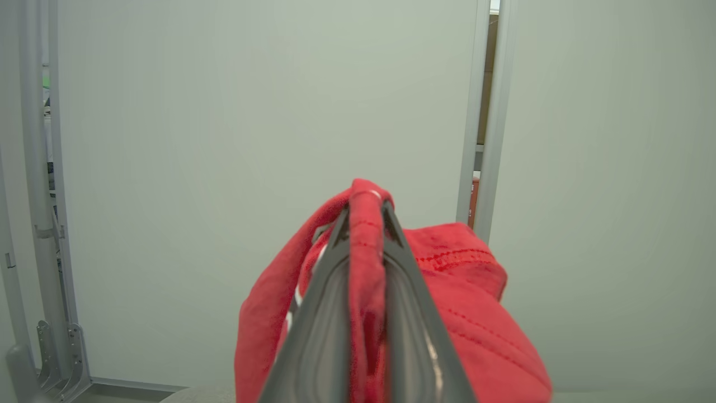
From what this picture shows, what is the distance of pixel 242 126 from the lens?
2.044 ft

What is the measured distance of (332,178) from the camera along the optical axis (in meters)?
0.641

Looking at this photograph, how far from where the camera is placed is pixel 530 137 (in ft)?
2.030

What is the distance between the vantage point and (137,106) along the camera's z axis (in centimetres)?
61.4

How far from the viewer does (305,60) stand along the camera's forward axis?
605 millimetres

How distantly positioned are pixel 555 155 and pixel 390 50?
0.445 meters

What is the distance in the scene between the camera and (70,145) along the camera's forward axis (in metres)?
0.624

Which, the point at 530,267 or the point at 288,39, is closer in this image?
the point at 288,39

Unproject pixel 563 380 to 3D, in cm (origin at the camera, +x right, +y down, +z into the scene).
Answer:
(54.2, 49.5, 69.1)

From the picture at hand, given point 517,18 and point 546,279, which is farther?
point 546,279

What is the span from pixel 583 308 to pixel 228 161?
0.937 metres

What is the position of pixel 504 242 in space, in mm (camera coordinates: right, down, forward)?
(351, 118, 649)

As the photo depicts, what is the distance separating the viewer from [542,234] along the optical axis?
0.644m

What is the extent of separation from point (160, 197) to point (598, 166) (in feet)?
3.386

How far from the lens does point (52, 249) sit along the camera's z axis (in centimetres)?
64.5

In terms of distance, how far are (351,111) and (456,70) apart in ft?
0.821

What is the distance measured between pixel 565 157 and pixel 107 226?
1103mm

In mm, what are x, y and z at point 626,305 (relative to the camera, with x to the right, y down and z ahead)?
(682, 288, 663)

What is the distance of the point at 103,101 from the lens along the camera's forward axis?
61.1 cm

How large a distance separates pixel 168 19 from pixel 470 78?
682 millimetres
